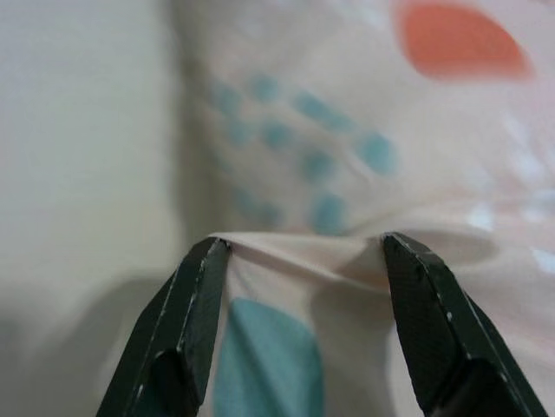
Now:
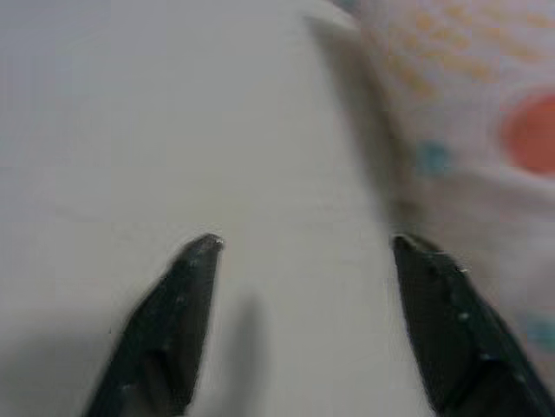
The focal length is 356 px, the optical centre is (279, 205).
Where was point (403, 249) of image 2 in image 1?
on the gripper
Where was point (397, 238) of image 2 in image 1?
on the gripper
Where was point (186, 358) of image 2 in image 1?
on the gripper
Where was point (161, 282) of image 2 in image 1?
on the gripper
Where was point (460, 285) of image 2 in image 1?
on the gripper
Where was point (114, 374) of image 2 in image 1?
on the gripper
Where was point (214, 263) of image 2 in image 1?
on the gripper
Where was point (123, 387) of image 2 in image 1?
on the gripper
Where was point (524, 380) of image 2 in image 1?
on the gripper
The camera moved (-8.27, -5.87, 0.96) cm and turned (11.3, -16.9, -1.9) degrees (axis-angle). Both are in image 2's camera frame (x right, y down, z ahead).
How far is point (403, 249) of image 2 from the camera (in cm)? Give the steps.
Same point in image 1: it moves with the camera, so can't triangulate
Depth ≈ 10.0 cm
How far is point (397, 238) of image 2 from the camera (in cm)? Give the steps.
Same point in image 1: it moves with the camera, so can't triangulate
Depth ≈ 10.7 cm
